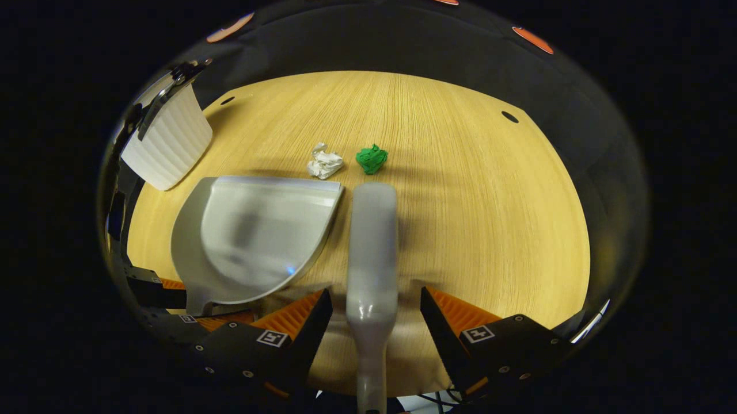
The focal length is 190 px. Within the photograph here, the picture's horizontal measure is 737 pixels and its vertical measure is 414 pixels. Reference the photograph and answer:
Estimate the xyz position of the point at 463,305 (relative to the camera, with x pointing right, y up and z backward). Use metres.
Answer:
(0.065, -0.074, -0.100)

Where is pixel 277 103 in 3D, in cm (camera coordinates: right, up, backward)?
(-21.8, 28.8, -31.9)

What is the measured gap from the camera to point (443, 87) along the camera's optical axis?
374 mm

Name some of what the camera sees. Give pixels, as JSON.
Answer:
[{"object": "broom", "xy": [372, 242]}, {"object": "trash", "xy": [325, 161]}]

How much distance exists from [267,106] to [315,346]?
1.621 feet

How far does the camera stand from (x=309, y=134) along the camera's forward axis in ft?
0.855

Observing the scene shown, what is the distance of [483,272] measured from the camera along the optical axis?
17.2 centimetres

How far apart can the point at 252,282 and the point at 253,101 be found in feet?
1.653

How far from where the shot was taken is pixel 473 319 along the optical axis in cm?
8.1

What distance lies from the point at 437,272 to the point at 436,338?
3.63 inches

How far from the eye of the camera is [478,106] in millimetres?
344

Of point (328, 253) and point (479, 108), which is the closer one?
point (328, 253)

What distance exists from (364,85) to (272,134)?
0.879 ft

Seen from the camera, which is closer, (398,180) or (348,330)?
(348,330)

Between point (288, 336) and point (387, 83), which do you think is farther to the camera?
point (387, 83)

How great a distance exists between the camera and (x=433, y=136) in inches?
10.46

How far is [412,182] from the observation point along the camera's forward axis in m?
0.221

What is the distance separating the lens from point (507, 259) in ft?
0.584
